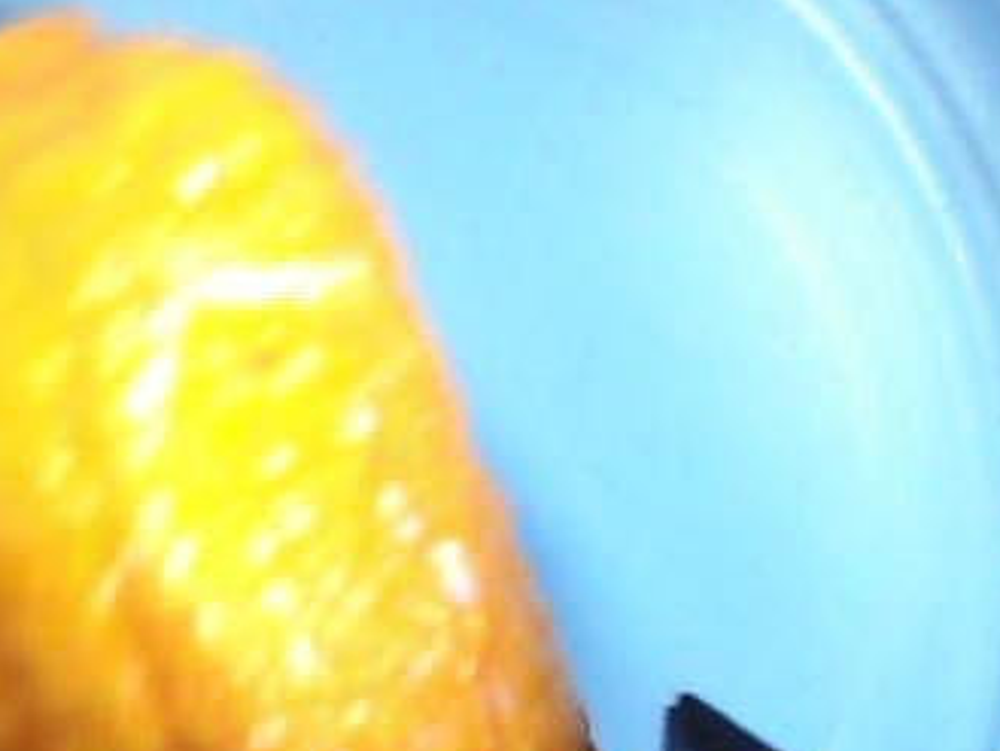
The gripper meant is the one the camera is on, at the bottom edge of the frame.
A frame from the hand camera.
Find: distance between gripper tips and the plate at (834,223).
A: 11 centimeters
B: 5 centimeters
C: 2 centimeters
A
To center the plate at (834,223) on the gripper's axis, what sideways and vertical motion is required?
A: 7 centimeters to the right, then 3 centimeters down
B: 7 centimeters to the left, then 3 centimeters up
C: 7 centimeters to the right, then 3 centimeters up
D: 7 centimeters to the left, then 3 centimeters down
C
